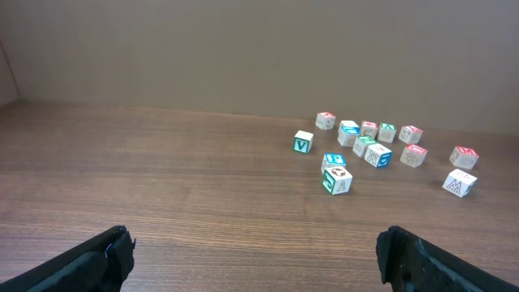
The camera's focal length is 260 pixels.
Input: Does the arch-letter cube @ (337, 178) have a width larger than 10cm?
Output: No
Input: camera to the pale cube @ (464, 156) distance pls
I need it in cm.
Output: 48.3cm
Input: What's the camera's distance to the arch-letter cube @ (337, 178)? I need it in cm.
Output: 37.9cm
